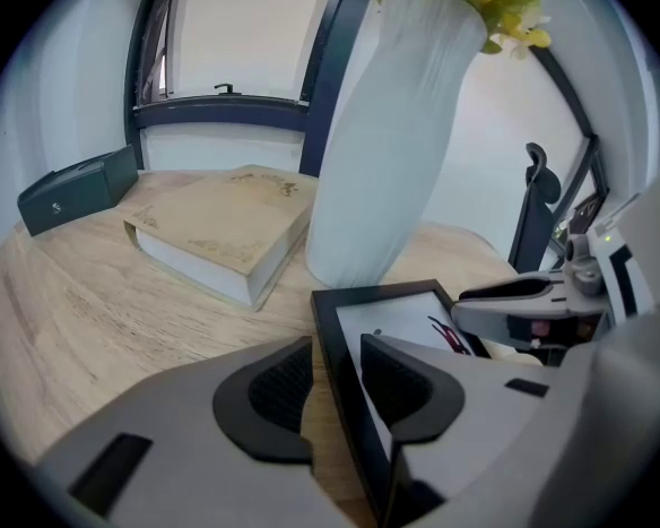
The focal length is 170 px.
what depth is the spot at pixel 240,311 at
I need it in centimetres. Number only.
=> 12.1
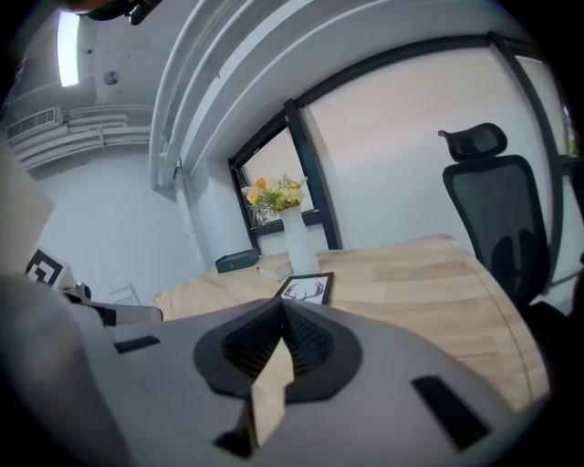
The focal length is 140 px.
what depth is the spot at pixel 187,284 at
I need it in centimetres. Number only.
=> 72.6
